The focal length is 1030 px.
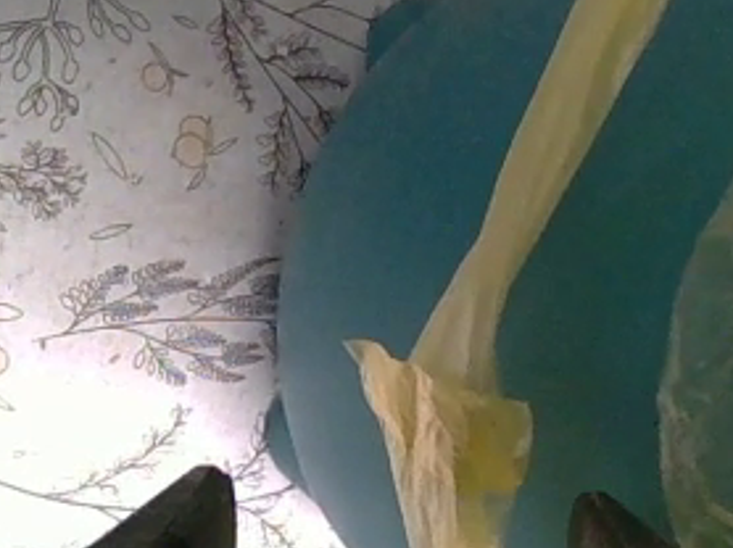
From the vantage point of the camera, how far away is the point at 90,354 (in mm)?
267

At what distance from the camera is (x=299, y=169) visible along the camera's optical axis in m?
0.292

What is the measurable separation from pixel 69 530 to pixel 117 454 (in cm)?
2.4

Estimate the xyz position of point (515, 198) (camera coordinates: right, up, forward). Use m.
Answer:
(0.022, 0.011, 0.153)

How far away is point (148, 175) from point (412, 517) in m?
0.141

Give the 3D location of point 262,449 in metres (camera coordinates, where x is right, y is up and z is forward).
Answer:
(-0.031, -0.052, 0.301)

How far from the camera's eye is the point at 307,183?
0.264m

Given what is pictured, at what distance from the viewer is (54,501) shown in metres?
0.268

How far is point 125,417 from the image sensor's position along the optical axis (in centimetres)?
27.5

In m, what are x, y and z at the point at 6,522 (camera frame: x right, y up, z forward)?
(-0.093, -0.064, 0.261)

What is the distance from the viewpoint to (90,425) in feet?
0.887

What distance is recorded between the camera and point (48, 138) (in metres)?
0.253

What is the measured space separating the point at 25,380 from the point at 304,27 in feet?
0.390

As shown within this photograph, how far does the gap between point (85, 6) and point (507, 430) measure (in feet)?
0.524

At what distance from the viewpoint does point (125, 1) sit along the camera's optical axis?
25.8cm

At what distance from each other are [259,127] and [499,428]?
0.155m

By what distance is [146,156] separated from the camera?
267mm

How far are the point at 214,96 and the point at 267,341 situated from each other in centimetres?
6.9
